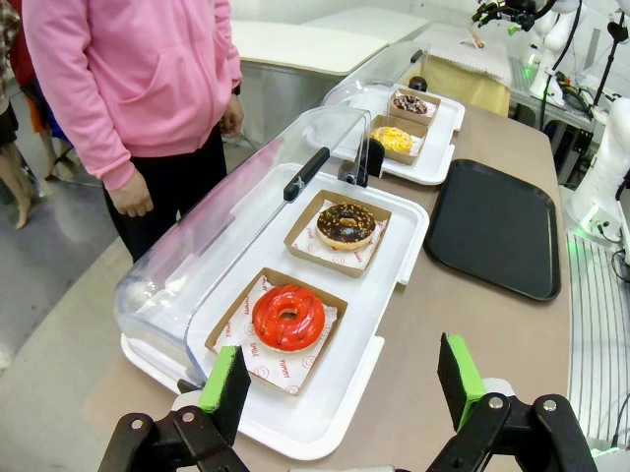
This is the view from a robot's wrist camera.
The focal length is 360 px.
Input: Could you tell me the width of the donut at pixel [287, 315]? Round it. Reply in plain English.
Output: The span of the donut at pixel [287, 315] from edge to edge is 9 cm.
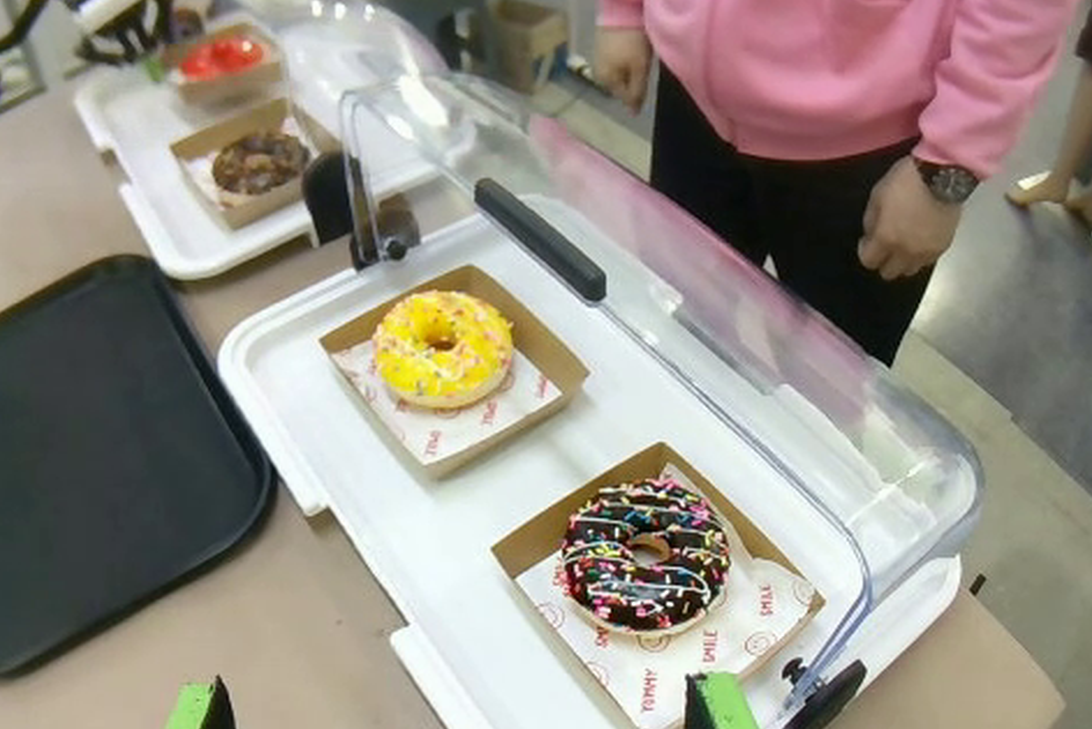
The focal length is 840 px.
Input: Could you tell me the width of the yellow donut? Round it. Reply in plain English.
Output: The span of the yellow donut from edge to edge is 9 cm.
